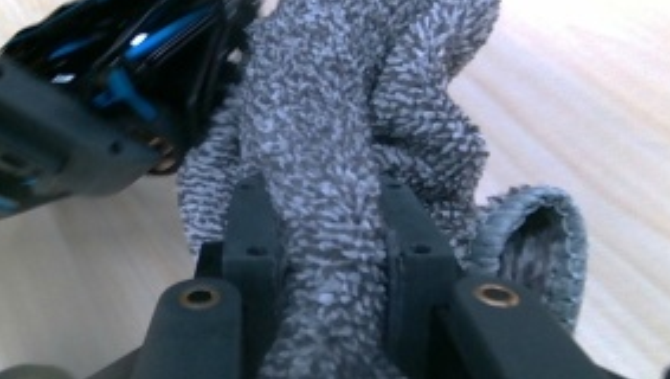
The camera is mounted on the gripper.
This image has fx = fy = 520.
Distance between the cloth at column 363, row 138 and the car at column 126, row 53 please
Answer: The distance of the cloth at column 363, row 138 from the car at column 126, row 53 is about 58 millimetres.
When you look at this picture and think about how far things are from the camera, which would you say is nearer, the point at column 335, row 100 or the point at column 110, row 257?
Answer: In this photo, of the point at column 335, row 100 and the point at column 110, row 257, the one closer to the camera is the point at column 335, row 100.
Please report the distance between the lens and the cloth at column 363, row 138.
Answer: The depth of the cloth at column 363, row 138 is 100 millimetres.
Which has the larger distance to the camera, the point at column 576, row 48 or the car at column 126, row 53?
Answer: Of the point at column 576, row 48 and the car at column 126, row 53, the one sitting further away is the point at column 576, row 48.
